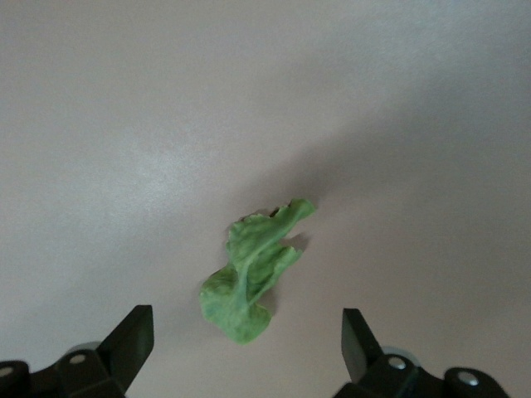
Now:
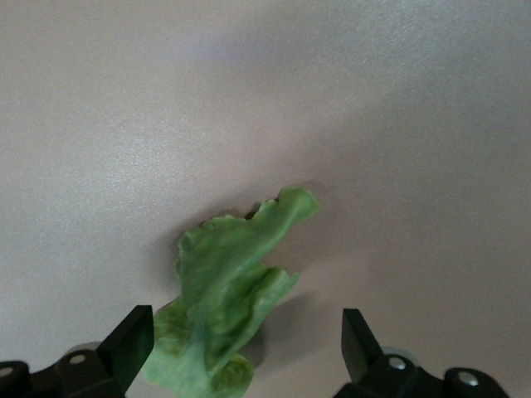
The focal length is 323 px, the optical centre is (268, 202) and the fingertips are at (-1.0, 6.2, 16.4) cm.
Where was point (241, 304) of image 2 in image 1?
[266, 267]
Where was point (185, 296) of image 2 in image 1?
[235, 260]
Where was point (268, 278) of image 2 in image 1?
[282, 252]
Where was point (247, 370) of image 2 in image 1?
[267, 313]
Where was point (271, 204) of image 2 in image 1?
[285, 208]
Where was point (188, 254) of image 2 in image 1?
[236, 236]
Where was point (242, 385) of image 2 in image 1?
[265, 321]
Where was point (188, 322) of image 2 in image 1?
[237, 274]
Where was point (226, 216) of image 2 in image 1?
[258, 215]
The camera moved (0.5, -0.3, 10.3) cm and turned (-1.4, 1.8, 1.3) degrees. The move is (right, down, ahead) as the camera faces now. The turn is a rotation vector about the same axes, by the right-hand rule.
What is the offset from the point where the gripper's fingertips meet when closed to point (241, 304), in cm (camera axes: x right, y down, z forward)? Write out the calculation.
Match in image 1: (266, 267)
Lens distortion: small
Corrected for the turn = (266, 267) rotated by (1.4, -1.8, -1.3) degrees = (257, 259)
Shift in y = 259 - 304 = -45 px
Pixels from centre = 259 - 202 = 57 px
Depth = (focal length * move down - pixels from centre * move ahead) / shift = (323 * (-0.3) - 57 * 10.3) / (-45) = (-96.9 - 587.1) / (-45) = -684 / (-45) = 15.2 cm
Right of the camera = (x - centre x) * depth / focal length = (241 - 268) * 15.2 / 323 = -1.3 cm
Down from the camera = (y - centre y) * depth / focal length = (304 - 202) * 15.2 / 323 = 4.8 cm
Offset = (right, down, depth) - fingertips = (-1.3, 4.8, 15.2) - (-1.0, 6.2, 16.4) = (-0.3, -1.4, -1.2) cm
Would the fingertips close on that exact spot? maybe
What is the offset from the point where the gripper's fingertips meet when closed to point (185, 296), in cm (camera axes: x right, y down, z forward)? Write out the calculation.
Match in image 1: (235, 260)
Lens distortion: small
Corrected for the turn = (235, 260) rotated by (1.4, -1.8, -1.3) degrees = (226, 253)
Shift in y = 253 - 296 = -43 px
Pixels from centre = 253 - 202 = 51 px
Depth = (focal length * move down - pixels from centre * move ahead) / shift = (323 * (-0.3) - 51 * 10.3) / (-43) = (-96.9 - 525.3) / (-43) = -622.2 / (-43) = 14.5 cm
Right of the camera = (x - centre x) * depth / focal length = (185 - 268) * 14.5 / 323 = -3.7 cm
Down from the camera = (y - centre y) * depth / focal length = (296 - 202) * 14.5 / 323 = 4.2 cm
Offset = (right, down, depth) - fingertips = (-3.7, 4.2, 14.5) - (-1.0, 6.2, 16.4) = (-2.7, -2.0, -1.9) cm
Would the fingertips close on that exact spot? no
